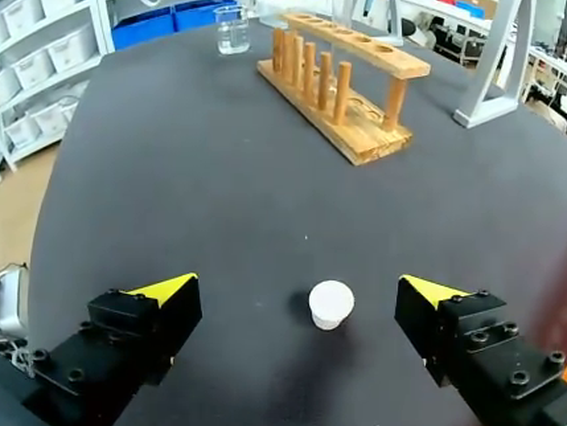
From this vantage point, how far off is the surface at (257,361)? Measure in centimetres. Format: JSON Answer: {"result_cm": 13.4}
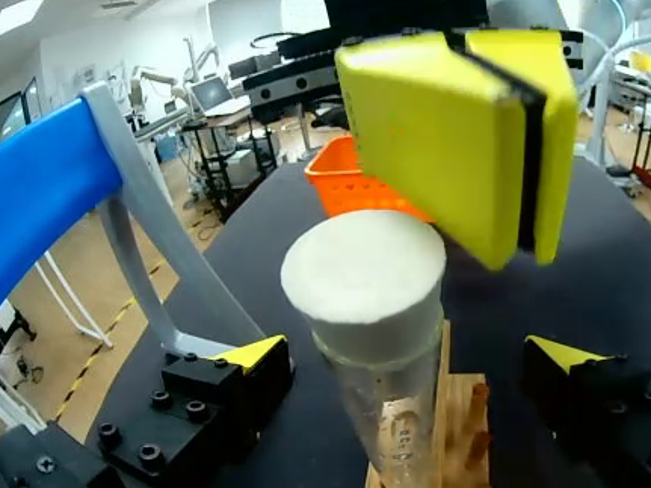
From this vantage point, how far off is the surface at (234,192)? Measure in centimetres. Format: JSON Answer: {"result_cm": 245.0}
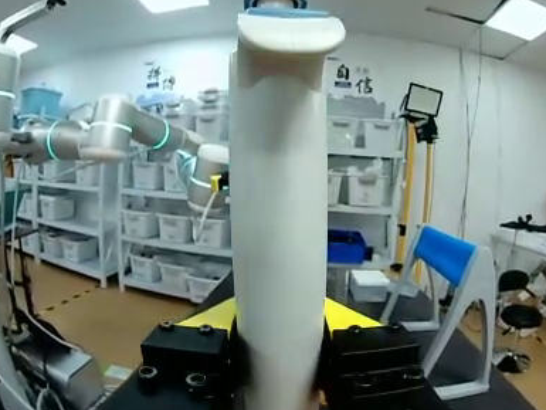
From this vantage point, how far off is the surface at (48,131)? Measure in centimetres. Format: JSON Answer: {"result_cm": 70.0}
